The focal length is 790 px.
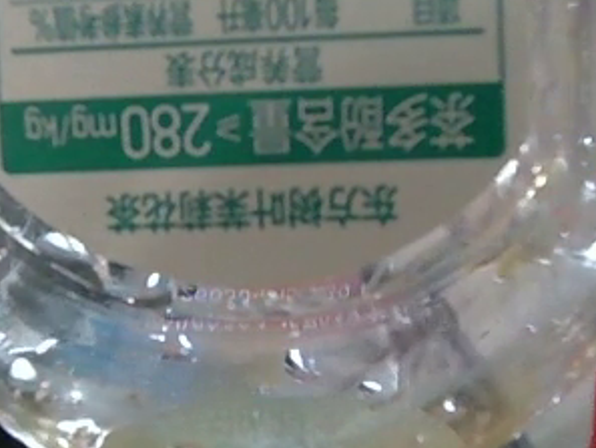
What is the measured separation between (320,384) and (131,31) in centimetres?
3.5

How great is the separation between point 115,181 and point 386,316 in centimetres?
2.6

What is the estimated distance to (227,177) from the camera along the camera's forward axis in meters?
0.066

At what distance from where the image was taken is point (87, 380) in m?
0.072

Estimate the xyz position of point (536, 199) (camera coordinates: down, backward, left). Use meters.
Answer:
(-0.002, -0.070, -0.021)

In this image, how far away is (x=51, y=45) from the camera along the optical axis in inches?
2.56

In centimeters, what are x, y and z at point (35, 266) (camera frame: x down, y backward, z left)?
(0.4, -6.9, 2.3)

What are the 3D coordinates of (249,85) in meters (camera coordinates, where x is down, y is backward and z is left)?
(-0.011, -0.065, 0.004)

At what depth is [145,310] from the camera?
7.0 centimetres

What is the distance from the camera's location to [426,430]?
72mm

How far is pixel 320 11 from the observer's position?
0.065 m

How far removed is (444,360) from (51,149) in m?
0.040

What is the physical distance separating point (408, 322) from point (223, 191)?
20 millimetres

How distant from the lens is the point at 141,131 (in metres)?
0.065

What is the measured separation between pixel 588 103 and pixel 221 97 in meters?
0.032

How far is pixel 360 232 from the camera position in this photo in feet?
0.219

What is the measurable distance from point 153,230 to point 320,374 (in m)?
0.020

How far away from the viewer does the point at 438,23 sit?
0.213ft
